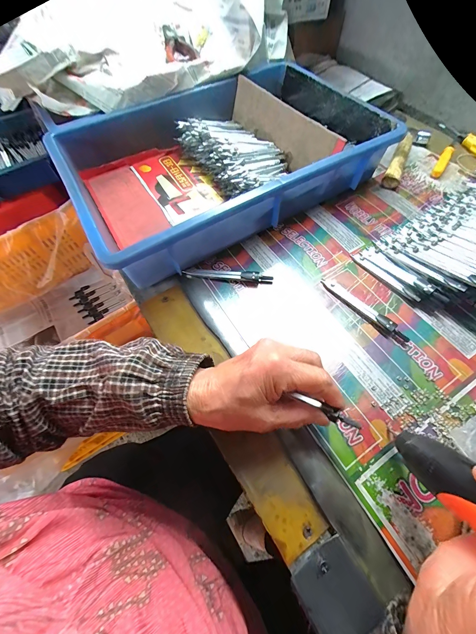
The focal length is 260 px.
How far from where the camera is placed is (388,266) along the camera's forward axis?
0.33 metres

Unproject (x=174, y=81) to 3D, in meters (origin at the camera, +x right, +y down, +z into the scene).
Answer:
(-0.097, -0.360, 0.394)

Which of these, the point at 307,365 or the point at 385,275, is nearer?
the point at 307,365

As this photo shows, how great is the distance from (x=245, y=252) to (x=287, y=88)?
14.26 inches

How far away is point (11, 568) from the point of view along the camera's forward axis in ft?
0.57

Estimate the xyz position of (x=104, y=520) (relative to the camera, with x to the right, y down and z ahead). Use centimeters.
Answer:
(-13.1, 20.0, 25.3)

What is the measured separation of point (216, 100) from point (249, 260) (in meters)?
0.31

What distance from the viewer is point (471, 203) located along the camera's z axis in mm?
367

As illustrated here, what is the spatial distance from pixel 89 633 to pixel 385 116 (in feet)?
1.96

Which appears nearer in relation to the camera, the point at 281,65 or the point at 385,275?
the point at 385,275

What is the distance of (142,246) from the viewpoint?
0.26m

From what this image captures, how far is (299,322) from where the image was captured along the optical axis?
12.11 inches

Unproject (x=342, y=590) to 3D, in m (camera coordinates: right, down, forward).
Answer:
(0.078, 0.206, 0.194)

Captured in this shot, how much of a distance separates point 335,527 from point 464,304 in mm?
282

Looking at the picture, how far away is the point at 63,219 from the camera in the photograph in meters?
0.58

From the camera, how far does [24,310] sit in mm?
662

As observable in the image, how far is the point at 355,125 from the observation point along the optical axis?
0.41m

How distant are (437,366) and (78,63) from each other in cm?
61.6

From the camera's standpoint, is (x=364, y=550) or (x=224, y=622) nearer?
(x=364, y=550)

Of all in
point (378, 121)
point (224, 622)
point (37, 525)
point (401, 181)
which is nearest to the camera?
point (37, 525)

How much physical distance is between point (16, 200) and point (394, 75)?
90.1 cm

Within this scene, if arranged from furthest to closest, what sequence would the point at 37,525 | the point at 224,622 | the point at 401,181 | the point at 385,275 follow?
the point at 401,181 > the point at 385,275 > the point at 224,622 > the point at 37,525

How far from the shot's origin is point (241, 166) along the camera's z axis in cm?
37.6
